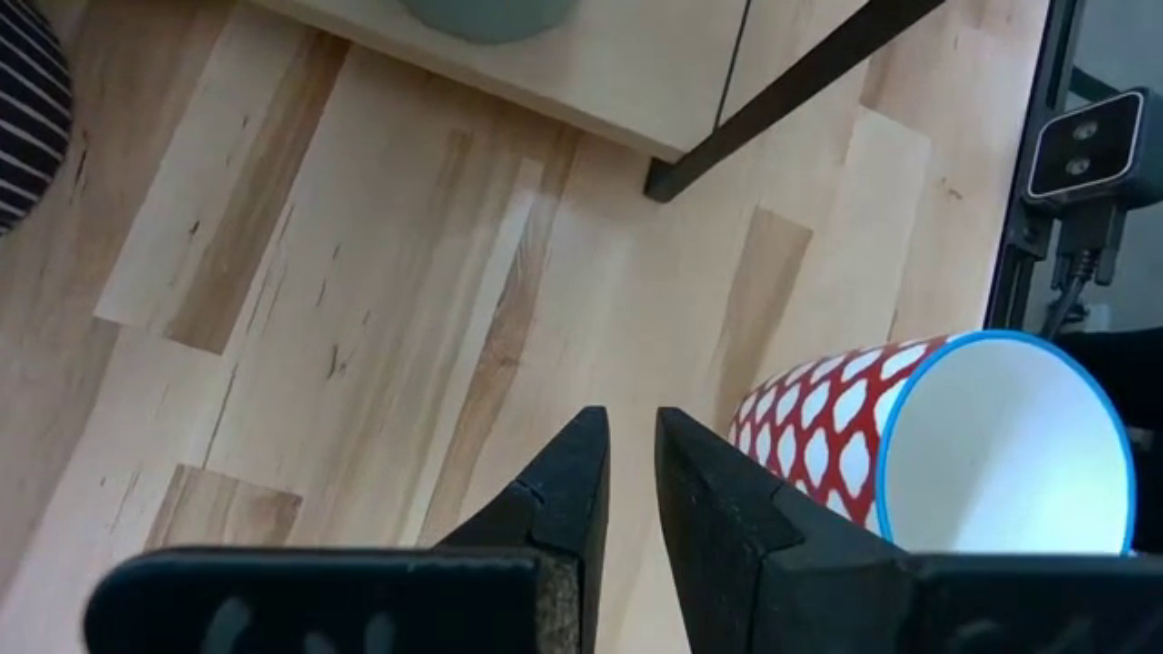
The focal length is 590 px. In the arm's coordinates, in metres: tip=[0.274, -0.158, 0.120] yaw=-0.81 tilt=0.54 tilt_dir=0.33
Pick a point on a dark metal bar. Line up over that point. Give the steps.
Dark metal bar: pixel (805, 80)
Spot straight below the gripper: (535, 423)
Offset right in the picture ≈ 0.052 m
Offset up in the picture ≈ 0.088 m
Picture right, in the arm's axes = (cos(yaw), sin(yaw)) = (cos(-0.81), sin(-0.81)) = (0.689, -0.724)
Picture up, in the arm's axes = (-sin(yaw), cos(yaw)) = (0.724, 0.689)
Move = offset right · picture right + offset up · picture up = 0.052 · (0.689, -0.724) + 0.088 · (0.724, 0.689) = (0.100, 0.023) m
Target = tip + move = (0.274, -0.158) + (0.100, 0.023) = (0.374, -0.135) m
Length of the move = √(0.100² + 0.023²) = 0.103 m
Already lined up (within 0.02 m)? 0.103 ≥ 0.02, so no
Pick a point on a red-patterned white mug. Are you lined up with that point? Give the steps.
Red-patterned white mug: pixel (947, 436)
Spot straight below the gripper: (535, 423)
Offset right in the picture ≈ 0.136 m
Offset up in the picture ≈ -0.005 m
Picture right, in the arm's axes = (cos(yaw), sin(yaw)) = (cos(-0.81), sin(-0.81)) = (0.689, -0.724)
Picture up, in the arm's axes = (-sin(yaw), cos(yaw)) = (0.724, 0.689)
Move = offset right · picture right + offset up · picture up = 0.136 · (0.689, -0.724) + (-0.005) · (0.724, 0.689) = (0.090, -0.102) m
Target = tip + move = (0.274, -0.158) + (0.090, -0.102) = (0.364, -0.260) m
Length of the move = √(0.090² + (-0.102)²) = 0.136 m
Lined up (within 0.02 m)? 0.136 ≥ 0.02, so no
